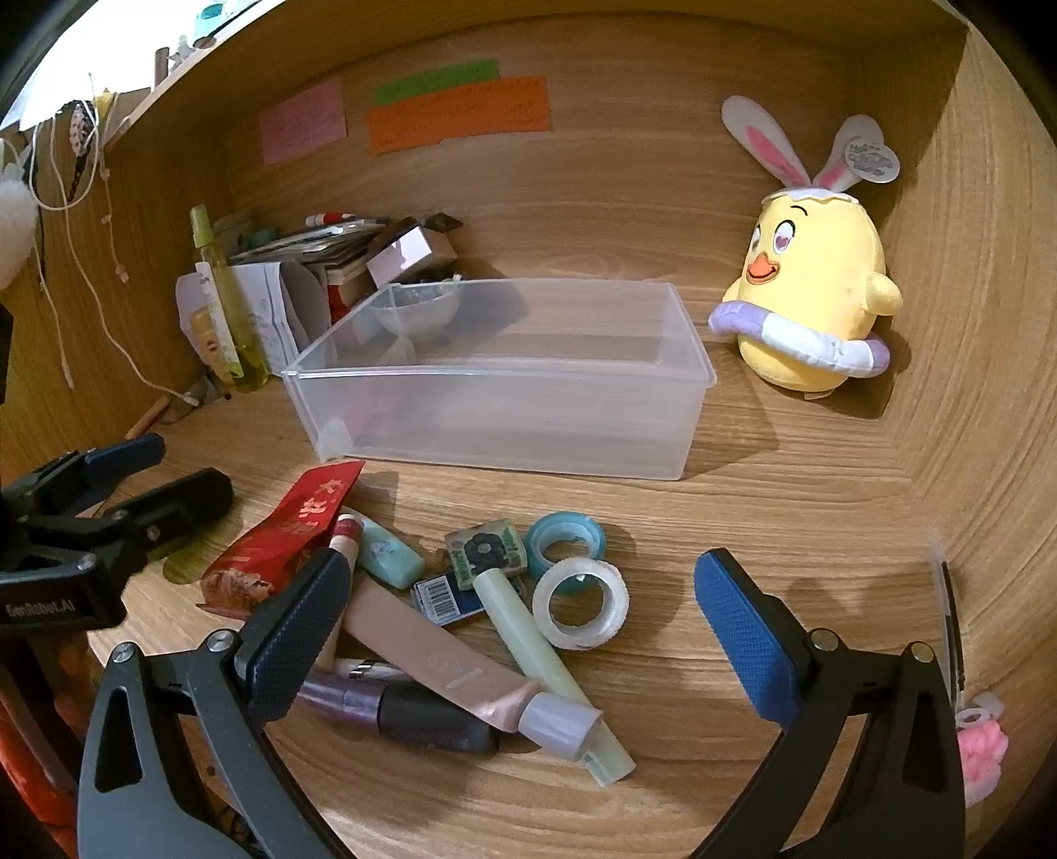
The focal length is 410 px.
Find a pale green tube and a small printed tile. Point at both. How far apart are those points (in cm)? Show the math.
Pale green tube: pixel (535, 634), depth ≈ 15.3 cm
Small printed tile: pixel (489, 552), depth ≈ 18.7 cm
Difference across the image ≈ 3.3 cm
Depth difference = 18.7 - 15.3 = 3.4 cm
Distance = √(difference across the image² + depth difference²) = √(3.3² + 3.4²) = 4.7 cm
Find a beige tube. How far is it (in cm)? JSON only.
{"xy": [450, 667], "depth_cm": 14.0}
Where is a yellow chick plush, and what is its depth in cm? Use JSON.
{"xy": [812, 285], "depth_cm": 22.0}
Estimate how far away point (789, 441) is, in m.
0.252
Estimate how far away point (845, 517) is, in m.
0.192
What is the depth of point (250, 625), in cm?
6.6
